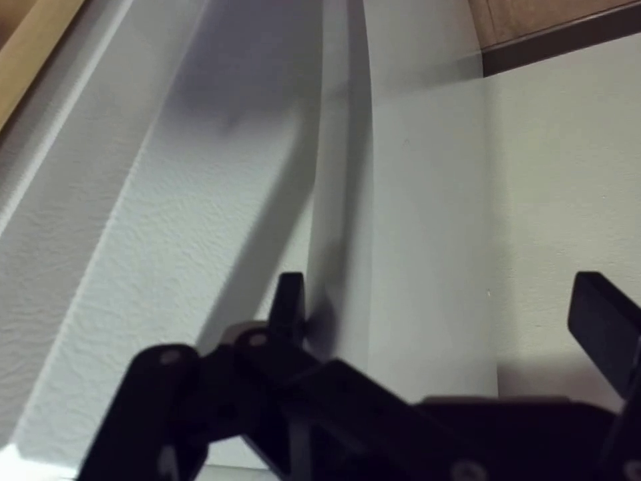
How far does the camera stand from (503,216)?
0.994 metres

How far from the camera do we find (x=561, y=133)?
103.7 centimetres

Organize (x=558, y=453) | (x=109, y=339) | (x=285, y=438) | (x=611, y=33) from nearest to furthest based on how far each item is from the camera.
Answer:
(x=558, y=453)
(x=285, y=438)
(x=109, y=339)
(x=611, y=33)

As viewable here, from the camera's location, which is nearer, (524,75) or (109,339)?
(109,339)

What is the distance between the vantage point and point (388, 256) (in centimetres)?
42.4

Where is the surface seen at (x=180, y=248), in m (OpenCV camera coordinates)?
(-0.053, 0.003, 0.192)

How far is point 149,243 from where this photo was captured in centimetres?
17.9

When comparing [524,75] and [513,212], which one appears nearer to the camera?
[513,212]

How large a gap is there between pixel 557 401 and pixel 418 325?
39.5 centimetres

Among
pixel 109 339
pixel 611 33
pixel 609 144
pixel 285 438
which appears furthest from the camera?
pixel 611 33

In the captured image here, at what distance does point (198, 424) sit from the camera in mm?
113

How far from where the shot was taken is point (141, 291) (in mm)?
174

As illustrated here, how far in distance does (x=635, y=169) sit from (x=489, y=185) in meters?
0.277

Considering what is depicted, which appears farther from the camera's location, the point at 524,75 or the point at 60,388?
the point at 524,75

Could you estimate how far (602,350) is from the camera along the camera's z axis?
140 millimetres

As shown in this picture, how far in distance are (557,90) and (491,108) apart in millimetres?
151

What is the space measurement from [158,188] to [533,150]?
1023 mm

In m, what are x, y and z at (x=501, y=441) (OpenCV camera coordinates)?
(0.032, 0.035, 0.085)

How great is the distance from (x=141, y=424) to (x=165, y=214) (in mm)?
110

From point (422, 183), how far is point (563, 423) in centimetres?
48.0

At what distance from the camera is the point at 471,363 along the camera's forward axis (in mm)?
676

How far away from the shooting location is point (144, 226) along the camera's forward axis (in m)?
0.178

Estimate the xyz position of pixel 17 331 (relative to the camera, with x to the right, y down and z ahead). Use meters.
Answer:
(-0.093, 0.028, 0.156)
